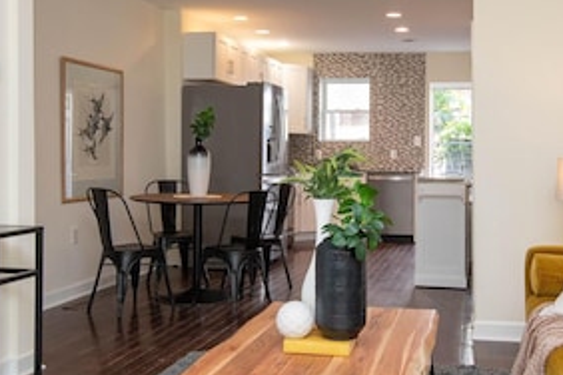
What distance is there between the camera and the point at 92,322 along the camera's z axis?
5156 mm

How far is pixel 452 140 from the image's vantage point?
10.6 metres

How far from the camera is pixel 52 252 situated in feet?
18.9

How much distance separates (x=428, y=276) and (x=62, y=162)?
3156mm

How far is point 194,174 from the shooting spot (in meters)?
5.99

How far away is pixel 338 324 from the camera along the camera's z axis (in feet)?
8.55

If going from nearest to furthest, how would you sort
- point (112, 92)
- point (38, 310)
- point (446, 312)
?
point (38, 310) < point (446, 312) < point (112, 92)

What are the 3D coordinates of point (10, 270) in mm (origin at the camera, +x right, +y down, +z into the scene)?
(-1299, 398, 3700)

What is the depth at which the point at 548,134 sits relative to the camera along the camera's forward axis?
185 inches

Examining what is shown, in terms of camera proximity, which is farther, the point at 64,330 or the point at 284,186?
the point at 284,186

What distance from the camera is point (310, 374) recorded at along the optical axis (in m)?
2.36

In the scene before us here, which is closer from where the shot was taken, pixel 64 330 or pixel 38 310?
pixel 38 310

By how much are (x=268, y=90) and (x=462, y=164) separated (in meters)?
3.79

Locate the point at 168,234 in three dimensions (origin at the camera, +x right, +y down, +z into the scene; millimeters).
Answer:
(-881, 366, 6027)

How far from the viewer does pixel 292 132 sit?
9.99 meters

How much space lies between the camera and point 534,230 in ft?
15.6

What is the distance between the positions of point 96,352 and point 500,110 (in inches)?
110

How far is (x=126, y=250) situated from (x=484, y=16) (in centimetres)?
280

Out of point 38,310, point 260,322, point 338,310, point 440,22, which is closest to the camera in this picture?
point 338,310

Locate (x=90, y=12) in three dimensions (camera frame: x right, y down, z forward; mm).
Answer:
(-1528, -1398, 6174)

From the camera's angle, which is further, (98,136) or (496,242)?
(98,136)

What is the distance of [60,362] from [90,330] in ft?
2.42

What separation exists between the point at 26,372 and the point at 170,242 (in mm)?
2042
